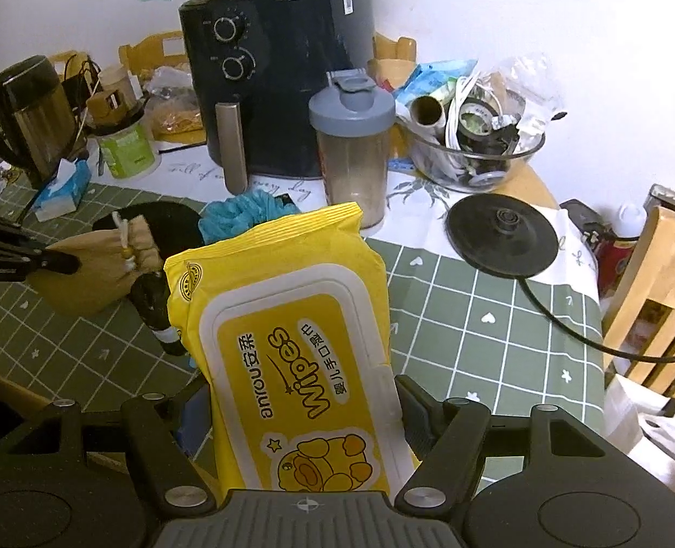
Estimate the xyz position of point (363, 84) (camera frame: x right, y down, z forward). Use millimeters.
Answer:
(26, -175, 347)

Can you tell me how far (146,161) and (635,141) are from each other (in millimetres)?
881

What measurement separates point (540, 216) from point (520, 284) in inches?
4.55

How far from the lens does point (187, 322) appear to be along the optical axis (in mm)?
131

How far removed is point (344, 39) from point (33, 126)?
572mm

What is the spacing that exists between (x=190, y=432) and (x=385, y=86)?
0.609 m

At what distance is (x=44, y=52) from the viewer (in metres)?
1.002

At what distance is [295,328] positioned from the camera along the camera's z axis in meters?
0.129

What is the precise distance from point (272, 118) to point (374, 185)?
0.539 feet

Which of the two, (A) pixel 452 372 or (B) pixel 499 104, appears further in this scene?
(B) pixel 499 104

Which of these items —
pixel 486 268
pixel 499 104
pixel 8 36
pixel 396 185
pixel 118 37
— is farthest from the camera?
pixel 8 36

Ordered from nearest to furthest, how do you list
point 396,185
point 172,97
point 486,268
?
point 486,268 < point 396,185 < point 172,97

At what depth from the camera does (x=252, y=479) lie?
0.404 feet

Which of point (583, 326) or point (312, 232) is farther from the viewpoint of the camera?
point (583, 326)

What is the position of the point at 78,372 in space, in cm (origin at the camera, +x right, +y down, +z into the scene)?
(-27.8, 10.7, 36.6)

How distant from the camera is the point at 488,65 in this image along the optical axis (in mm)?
626

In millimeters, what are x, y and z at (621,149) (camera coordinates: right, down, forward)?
(545, -236, 611)

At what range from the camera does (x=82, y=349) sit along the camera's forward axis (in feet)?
1.266

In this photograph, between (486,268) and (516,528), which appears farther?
(486,268)

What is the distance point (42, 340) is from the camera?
0.394 meters

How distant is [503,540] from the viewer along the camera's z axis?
49 millimetres

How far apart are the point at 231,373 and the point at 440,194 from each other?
45.8cm

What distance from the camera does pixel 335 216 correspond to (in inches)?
5.55
